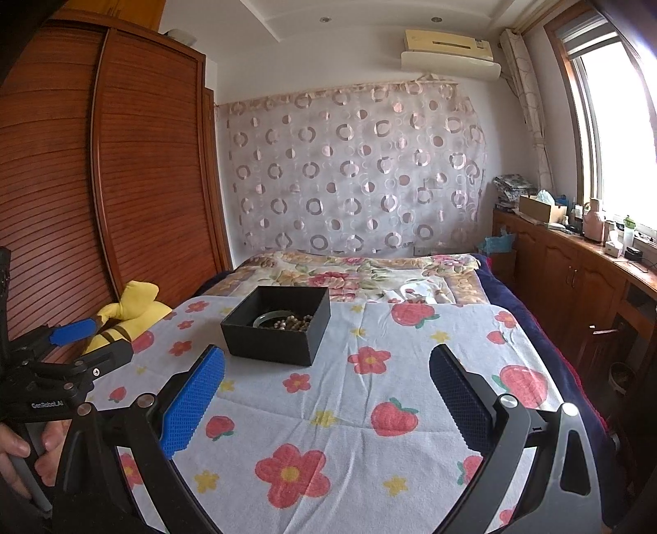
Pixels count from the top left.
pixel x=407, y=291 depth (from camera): 106.8 cm
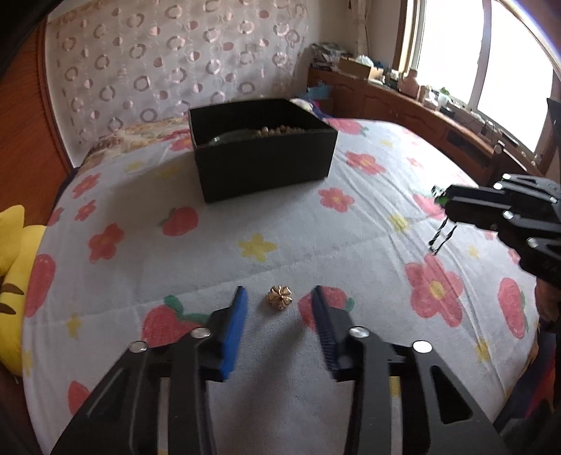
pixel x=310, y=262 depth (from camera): 15.1 cm
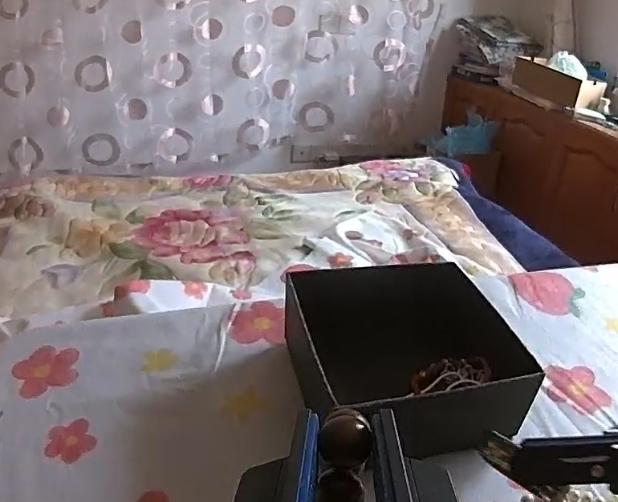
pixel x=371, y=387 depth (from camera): 31.7 cm
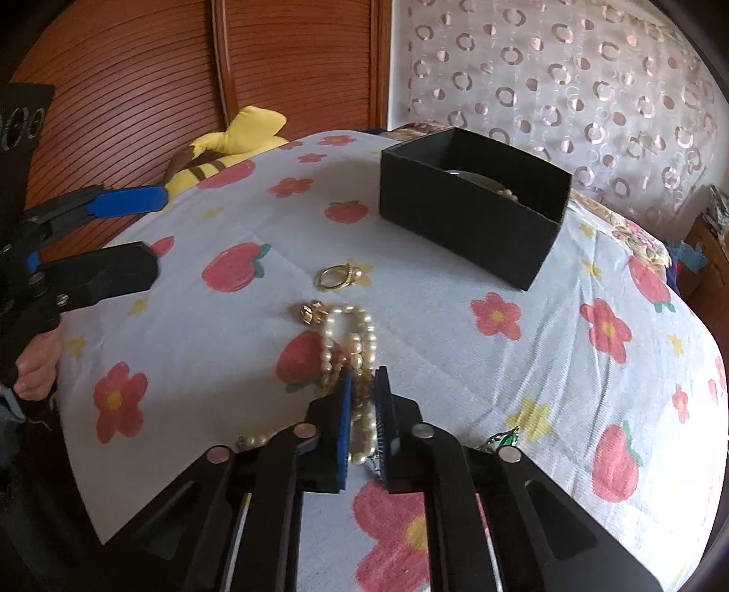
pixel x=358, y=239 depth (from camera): 19.8 cm
